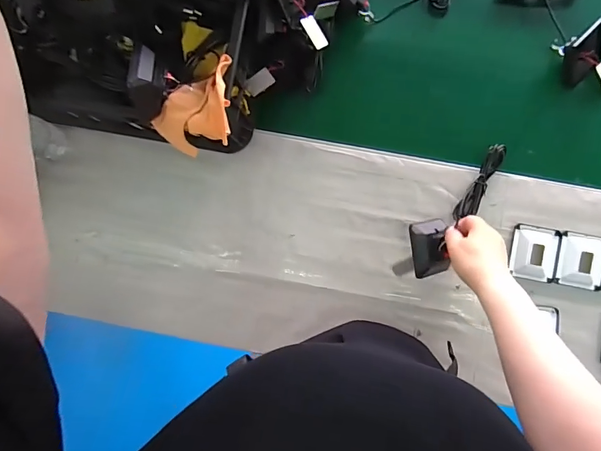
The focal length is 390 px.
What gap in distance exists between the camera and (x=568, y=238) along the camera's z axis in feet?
1.79

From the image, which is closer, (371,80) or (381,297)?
(381,297)

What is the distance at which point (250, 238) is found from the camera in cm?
61.1

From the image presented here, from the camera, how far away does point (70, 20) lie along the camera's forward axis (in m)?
0.45

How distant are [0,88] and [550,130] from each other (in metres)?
0.67

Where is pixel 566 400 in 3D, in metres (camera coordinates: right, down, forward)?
(0.213, 0.140, 0.295)

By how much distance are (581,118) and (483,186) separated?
19.5cm

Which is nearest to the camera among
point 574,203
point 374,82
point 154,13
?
point 154,13

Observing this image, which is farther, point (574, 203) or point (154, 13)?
point (574, 203)

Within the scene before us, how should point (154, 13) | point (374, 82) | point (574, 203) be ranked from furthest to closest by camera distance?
point (374, 82)
point (574, 203)
point (154, 13)

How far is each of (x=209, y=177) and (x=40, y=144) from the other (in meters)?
0.26

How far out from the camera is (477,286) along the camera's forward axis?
0.40m

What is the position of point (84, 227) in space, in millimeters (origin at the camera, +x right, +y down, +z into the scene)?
(-332, 4, 628)

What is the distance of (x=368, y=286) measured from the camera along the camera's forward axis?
0.59 m

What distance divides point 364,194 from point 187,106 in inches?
11.02

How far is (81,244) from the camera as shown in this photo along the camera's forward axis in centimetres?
62.9

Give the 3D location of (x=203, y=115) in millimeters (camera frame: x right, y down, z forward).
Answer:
(-115, -131, 472)

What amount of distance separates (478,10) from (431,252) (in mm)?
404

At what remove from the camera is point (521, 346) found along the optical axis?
1.117 feet

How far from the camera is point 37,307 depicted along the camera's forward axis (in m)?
0.25

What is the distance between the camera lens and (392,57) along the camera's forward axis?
2.100ft

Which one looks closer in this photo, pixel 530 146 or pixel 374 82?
pixel 530 146

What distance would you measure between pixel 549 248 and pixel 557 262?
2.4 centimetres
